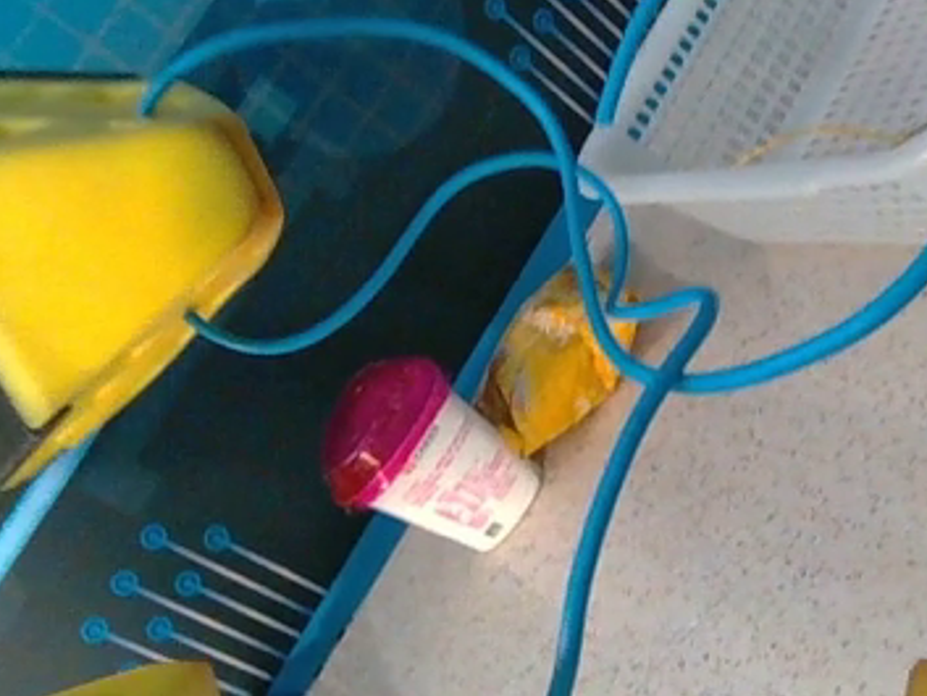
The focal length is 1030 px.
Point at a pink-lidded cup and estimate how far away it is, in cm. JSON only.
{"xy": [410, 453], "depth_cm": 56.0}
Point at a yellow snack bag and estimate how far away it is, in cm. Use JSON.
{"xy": [550, 374], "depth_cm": 59.9}
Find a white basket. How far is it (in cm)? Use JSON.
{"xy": [823, 87], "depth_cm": 60.2}
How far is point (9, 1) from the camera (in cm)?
63.5
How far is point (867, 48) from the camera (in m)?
0.597
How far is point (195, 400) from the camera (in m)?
0.716
